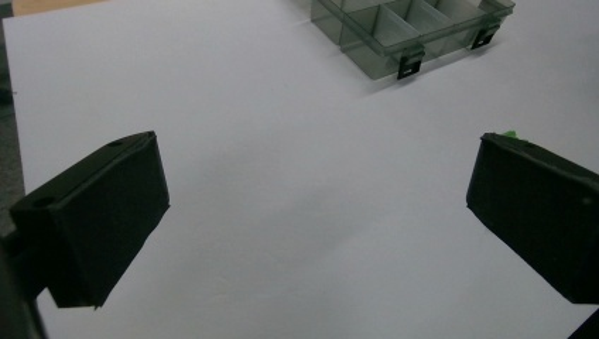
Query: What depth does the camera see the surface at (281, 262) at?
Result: It's about 20.4cm away.
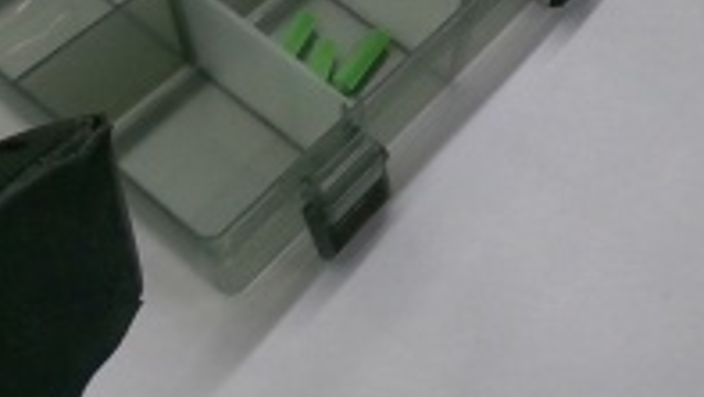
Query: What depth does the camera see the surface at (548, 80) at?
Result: It's about 24.6cm away.
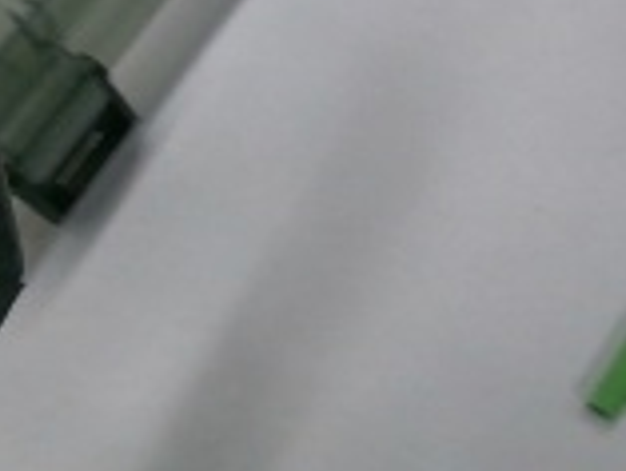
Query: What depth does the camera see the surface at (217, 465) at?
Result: It's about 16.5cm away.
